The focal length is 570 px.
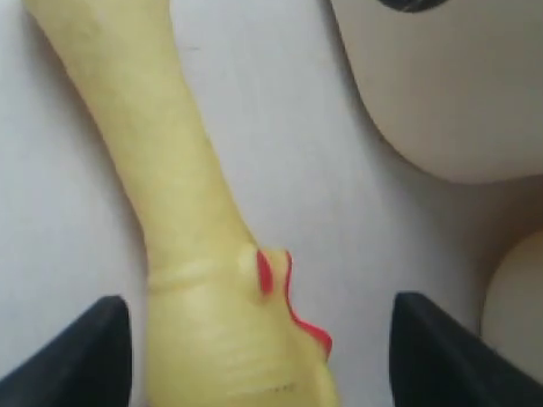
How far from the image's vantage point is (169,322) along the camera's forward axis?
132 millimetres

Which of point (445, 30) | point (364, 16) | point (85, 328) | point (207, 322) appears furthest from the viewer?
point (364, 16)

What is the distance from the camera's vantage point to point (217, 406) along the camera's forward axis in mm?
126

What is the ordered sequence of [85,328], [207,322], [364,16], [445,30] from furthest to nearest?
1. [364,16]
2. [445,30]
3. [207,322]
4. [85,328]

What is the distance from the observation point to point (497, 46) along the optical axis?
0.150 metres

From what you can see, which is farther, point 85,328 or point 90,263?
point 90,263

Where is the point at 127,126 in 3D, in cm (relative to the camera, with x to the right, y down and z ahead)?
(-3.5, -1.9, 13.9)

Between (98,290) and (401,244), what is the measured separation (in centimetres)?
10.3

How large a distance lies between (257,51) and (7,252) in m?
0.098

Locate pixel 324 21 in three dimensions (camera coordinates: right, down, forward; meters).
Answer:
(0.019, -0.065, 0.202)

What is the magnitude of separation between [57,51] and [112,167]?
33mm

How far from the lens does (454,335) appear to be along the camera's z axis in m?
0.096

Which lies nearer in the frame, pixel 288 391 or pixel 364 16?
pixel 288 391

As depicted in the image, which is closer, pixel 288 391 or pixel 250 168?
pixel 288 391

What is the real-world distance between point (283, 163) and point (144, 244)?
0.173 feet

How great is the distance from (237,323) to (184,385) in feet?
0.058

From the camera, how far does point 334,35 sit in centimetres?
20.3

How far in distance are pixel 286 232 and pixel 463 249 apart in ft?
0.245

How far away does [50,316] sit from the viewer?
142mm

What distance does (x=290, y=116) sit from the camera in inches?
7.38

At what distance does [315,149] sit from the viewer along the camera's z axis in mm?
190

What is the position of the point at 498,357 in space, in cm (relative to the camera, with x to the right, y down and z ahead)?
(3.5, 2.4, 9.0)

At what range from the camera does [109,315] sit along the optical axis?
0.106m
